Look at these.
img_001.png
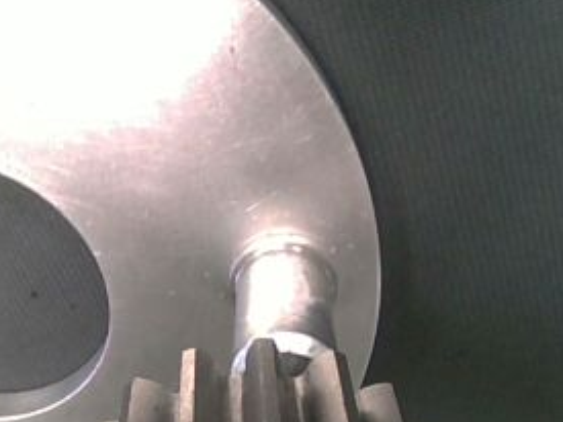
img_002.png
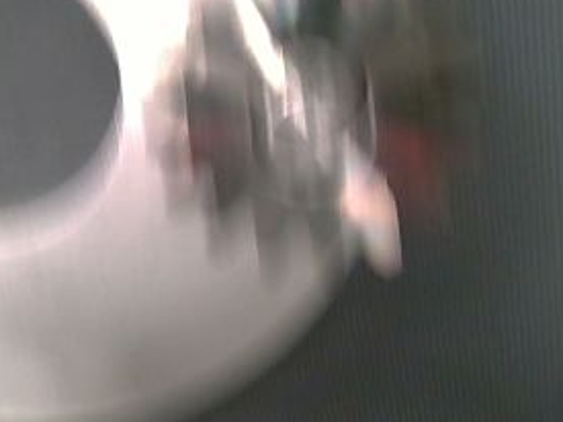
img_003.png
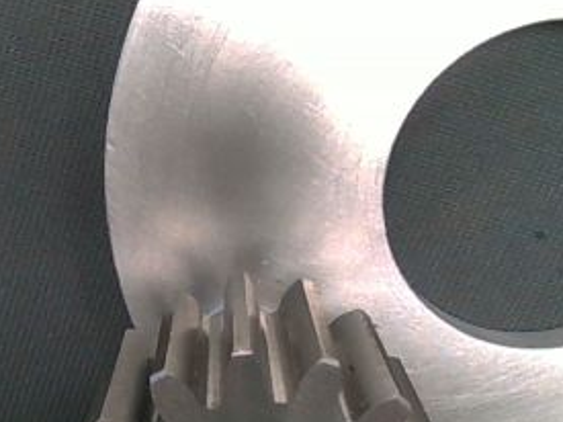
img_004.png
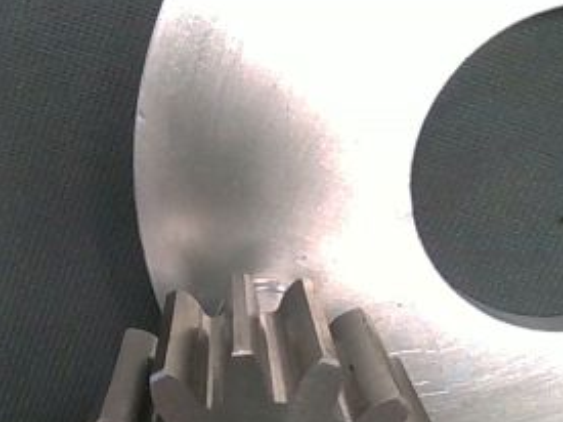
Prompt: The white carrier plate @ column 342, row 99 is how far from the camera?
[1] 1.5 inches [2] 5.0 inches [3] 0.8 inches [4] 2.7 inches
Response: 2

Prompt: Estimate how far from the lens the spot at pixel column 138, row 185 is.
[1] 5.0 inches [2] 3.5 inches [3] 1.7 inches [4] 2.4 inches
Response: 1

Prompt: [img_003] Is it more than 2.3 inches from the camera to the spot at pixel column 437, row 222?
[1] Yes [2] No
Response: 1

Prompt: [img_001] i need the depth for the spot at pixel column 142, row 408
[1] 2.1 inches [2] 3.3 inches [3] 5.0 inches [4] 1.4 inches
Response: 2

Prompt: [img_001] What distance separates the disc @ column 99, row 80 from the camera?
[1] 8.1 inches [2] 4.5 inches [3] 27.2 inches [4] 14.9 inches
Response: 2

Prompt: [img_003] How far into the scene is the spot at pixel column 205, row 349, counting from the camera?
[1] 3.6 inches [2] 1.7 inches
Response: 1

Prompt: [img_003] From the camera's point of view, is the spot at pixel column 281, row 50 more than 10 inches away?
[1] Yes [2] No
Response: 2

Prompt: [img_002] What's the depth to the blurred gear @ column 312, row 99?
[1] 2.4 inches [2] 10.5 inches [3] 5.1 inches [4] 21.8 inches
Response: 3

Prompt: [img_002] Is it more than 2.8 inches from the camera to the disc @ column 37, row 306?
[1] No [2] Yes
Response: 2

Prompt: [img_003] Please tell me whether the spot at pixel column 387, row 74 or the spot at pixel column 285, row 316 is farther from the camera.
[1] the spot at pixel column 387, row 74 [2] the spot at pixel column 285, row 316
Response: 1

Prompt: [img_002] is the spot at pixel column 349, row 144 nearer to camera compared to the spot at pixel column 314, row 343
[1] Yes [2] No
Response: 1

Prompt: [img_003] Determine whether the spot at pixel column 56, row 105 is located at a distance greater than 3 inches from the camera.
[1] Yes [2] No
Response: 1

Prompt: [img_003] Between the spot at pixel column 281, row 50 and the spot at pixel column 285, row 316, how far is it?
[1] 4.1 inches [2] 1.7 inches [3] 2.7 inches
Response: 2

